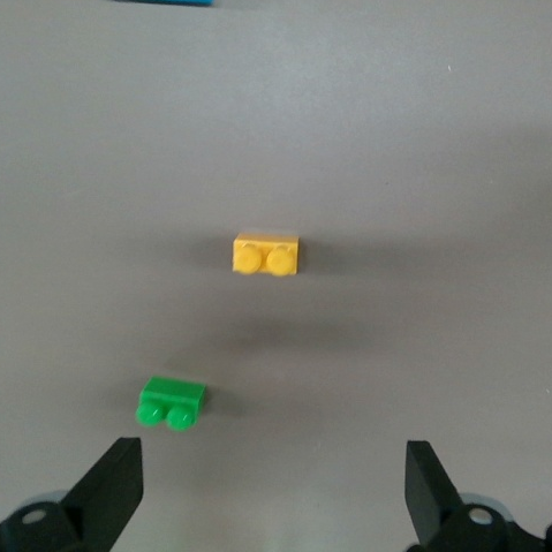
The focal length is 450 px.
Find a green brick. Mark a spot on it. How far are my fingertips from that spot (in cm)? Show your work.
Where the fingertips would meet: at (276, 449), depth ~ 16.4 cm
Green brick: at (174, 401), depth ~ 47.8 cm
Ahead = object depth - fingertip depth = 47.8 - 16.4 = 31.4 cm
Right of the fingertips ~ -12.9 cm
Down from the fingertips ~ 6.8 cm
Total distance = sqrt(ahead**2 + right**2 + down**2) = sqrt(31.4**2 + (-12.9)**2 + 6.8**2) = 34.6 cm
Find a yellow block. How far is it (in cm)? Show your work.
Position in the image: (258, 252)
Opposite edges: (233, 253), (297, 256)
Apparent size = sqrt((297 - 233)**2 + (256 - 253)**2) = 64 px
Real size ~ 6.3 cm
Depth = focal length * real size / apparent size = 450 * 6.3 / 64 = 44.3 cm
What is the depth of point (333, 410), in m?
0.53
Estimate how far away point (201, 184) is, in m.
0.45
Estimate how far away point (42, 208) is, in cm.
45.1
